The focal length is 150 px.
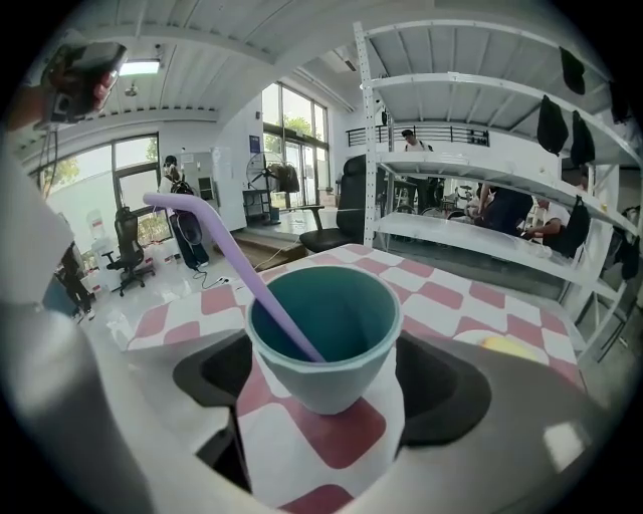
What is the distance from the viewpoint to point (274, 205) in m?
4.058

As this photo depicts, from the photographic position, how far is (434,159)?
1.669 ft

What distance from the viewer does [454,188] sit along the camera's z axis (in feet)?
13.136

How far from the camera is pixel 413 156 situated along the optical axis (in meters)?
0.557

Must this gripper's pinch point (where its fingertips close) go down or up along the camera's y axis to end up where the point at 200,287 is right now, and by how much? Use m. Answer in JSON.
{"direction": "down", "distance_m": 0.297}

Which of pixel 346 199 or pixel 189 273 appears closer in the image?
pixel 346 199

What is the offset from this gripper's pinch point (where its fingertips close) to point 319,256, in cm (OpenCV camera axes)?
(-0.4, -5.2, 30.6)

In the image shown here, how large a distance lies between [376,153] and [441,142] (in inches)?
211.44

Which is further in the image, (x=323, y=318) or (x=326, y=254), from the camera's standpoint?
(x=326, y=254)

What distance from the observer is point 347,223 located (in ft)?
4.254

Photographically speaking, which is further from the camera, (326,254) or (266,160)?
(266,160)

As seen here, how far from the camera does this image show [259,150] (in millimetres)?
2933

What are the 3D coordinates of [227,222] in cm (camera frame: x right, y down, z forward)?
(-175.6, -61.9, 246.5)

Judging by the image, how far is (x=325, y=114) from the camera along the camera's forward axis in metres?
4.423

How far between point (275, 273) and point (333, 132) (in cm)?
622.6

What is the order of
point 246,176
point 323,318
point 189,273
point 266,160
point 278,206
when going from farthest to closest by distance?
point 278,206
point 266,160
point 246,176
point 189,273
point 323,318

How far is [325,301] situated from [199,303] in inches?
10.45

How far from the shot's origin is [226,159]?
2.315 meters

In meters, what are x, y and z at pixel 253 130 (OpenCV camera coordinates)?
(-1.576, -2.839, 2.646)

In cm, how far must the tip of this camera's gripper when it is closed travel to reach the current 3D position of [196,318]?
22.4

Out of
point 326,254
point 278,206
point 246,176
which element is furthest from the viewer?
point 278,206

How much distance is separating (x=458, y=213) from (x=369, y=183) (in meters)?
1.406

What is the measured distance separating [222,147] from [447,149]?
6.077 meters

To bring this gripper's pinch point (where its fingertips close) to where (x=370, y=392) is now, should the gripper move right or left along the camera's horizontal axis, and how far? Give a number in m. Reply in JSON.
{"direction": "right", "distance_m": 0.052}

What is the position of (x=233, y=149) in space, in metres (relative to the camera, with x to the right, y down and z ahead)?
(-1.856, -2.207, 2.467)

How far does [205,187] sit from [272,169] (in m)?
1.677

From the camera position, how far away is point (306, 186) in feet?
15.872
